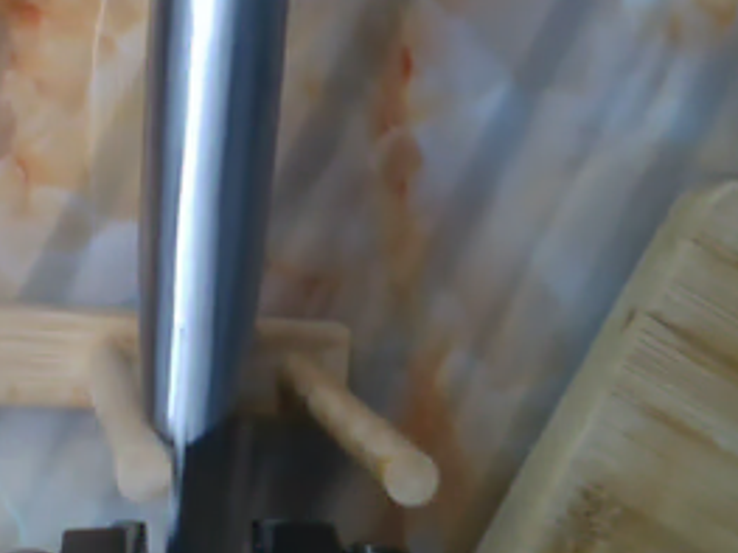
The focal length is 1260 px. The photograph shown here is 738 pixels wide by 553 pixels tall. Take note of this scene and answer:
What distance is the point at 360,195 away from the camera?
0.987 feet

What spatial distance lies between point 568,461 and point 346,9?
0.383 ft

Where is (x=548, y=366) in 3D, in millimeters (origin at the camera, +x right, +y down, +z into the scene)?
(43, 22, 319)

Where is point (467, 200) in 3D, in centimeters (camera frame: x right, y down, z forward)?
(2.3, -1.8, 30.8)

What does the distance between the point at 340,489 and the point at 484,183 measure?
81 mm

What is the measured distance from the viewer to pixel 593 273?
31.9cm

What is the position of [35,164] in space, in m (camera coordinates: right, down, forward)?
(-0.075, -0.025, 0.280)

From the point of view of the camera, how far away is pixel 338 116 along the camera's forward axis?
29.7cm

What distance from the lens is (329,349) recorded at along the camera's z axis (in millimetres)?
289

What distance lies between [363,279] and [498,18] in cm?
7.0

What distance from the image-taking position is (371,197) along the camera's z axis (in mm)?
302

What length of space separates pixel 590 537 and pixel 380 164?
0.100 meters

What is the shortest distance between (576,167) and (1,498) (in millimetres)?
157

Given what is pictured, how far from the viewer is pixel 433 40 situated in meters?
0.301

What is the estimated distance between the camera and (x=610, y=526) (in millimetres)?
309

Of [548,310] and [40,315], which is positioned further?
[548,310]

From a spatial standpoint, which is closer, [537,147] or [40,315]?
[40,315]

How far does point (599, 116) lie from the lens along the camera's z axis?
314 millimetres

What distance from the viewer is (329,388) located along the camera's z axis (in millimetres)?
249

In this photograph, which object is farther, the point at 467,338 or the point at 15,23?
the point at 467,338

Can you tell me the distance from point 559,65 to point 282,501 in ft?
0.405
